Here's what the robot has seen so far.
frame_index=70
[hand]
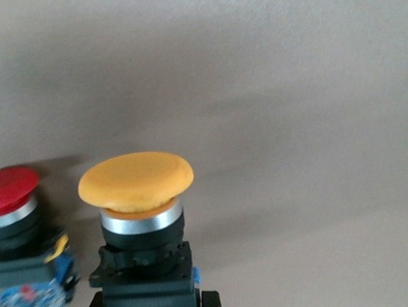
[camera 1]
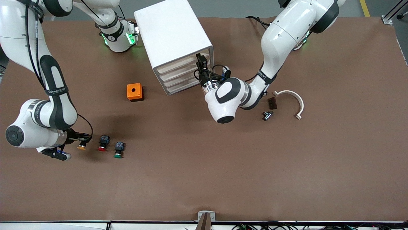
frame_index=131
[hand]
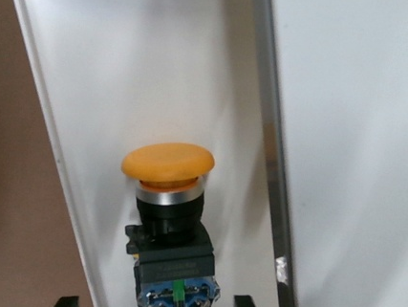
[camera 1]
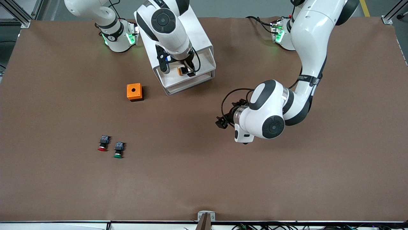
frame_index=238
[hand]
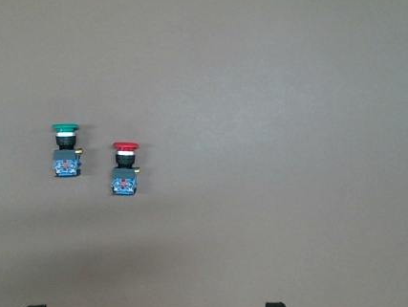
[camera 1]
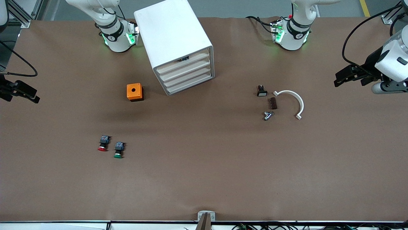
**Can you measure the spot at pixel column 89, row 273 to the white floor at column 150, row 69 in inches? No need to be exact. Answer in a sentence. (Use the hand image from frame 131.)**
In the real scene, the spot at pixel column 89, row 273 and the white floor at column 150, row 69 are separated by 4 inches, point to point.

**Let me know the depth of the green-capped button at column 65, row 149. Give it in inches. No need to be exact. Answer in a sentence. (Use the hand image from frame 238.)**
The camera depth at the green-capped button at column 65, row 149 is 22 inches.

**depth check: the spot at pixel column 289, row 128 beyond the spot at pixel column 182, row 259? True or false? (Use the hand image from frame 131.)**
false

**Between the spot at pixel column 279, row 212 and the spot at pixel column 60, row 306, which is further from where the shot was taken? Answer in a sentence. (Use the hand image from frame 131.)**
Checking the spot at pixel column 60, row 306 against the spot at pixel column 279, row 212, the farther from the camera turns out to be the spot at pixel column 60, row 306.

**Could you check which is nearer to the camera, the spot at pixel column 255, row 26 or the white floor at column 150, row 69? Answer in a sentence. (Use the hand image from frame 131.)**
Of the white floor at column 150, row 69 and the spot at pixel column 255, row 26, the one nearer the lens is the spot at pixel column 255, row 26.

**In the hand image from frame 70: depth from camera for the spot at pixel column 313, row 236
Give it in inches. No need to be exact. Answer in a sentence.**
The z-distance from the camera to the spot at pixel column 313, row 236 is 8 inches.

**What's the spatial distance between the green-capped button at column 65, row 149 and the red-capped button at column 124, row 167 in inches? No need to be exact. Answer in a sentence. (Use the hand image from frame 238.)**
Taking depth into account, the green-capped button at column 65, row 149 and the red-capped button at column 124, row 167 are 4 inches apart.

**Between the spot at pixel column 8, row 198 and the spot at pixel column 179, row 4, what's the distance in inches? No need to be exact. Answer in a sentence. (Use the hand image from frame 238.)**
The real-world distance between the spot at pixel column 8, row 198 and the spot at pixel column 179, row 4 is approximately 16 inches.

